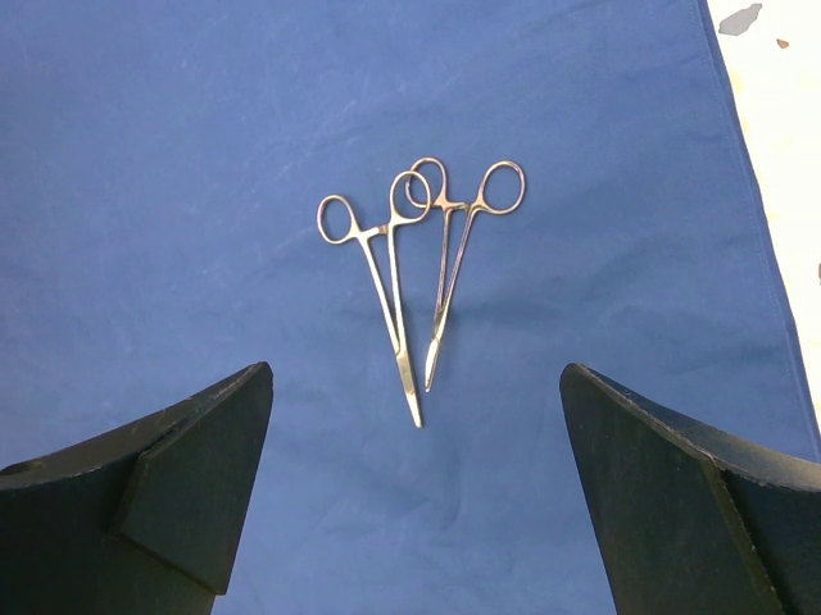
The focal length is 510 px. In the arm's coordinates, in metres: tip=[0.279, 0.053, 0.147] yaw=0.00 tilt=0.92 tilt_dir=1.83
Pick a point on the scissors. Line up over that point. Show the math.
Scissors: pixel (363, 236)
Where the gripper would land: (493, 349)
Gap right in the image ≈ -0.073 m
Gap up in the image ≈ 0.063 m
Image right, in the arm's axes = (cos(yaw), sin(yaw)) = (cos(0.00), sin(0.00)) = (1.000, 0.000)
Image up, in the arm's axes = (-sin(yaw), cos(yaw)) = (0.000, 1.000)
Move = gap right × image right + gap up × image up = -0.073 × (1.000, 0.000) + 0.063 × (0.000, 1.000) = (-0.073, 0.063) m
Target = tip + move = (0.279, 0.053) + (-0.073, 0.063) = (0.206, 0.116) m
Length of the move = √((-0.073)² + 0.063²) = 0.096 m
Lined up before the move (within 0.02 m)? 0.096 ≥ 0.02, so no
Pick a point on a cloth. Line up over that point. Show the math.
Cloth: pixel (181, 133)
Where the gripper would land: (493, 349)
Gap right in the image ≈ -0.203 m
Gap up in the image ≈ 0.136 m
Image right, in the arm's axes = (cos(yaw), sin(yaw)) = (cos(0.00), sin(0.00)) = (1.000, 0.000)
Image up, in the arm's axes = (-sin(yaw), cos(yaw)) = (0.000, 1.000)
Move = gap right × image right + gap up × image up = -0.203 × (1.000, 0.000) + 0.136 × (0.000, 1.000) = (-0.203, 0.136) m
Target = tip + move = (0.279, 0.053) + (-0.203, 0.136) = (0.076, 0.189) m
Length of the move = √((-0.203)² + 0.136²) = 0.244 m
Lined up before the move (within 0.02 m)? 0.244 ≥ 0.02, so no
